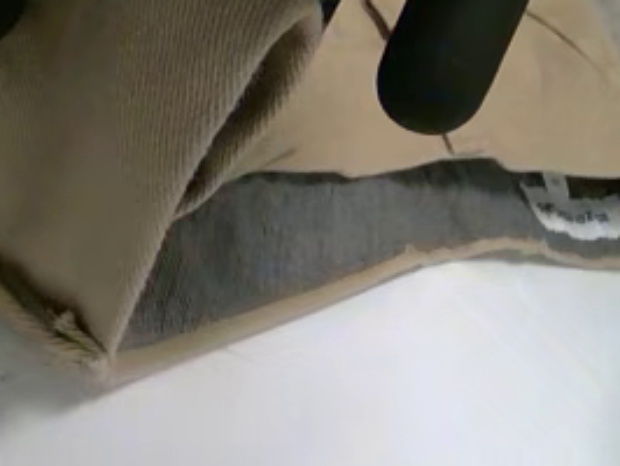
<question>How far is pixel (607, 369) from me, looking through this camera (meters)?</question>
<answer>Pixel (607, 369) sits about 0.30 meters away.</answer>
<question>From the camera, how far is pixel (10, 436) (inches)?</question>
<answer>Close to 5 inches.</answer>
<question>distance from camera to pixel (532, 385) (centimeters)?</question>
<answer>It's 25 centimeters away.</answer>
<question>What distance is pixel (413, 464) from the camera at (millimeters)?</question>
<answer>It's 196 millimeters away.</answer>
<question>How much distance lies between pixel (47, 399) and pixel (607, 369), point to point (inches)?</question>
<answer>Around 8 inches, point to point.</answer>
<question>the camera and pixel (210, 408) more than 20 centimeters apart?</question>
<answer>No</answer>
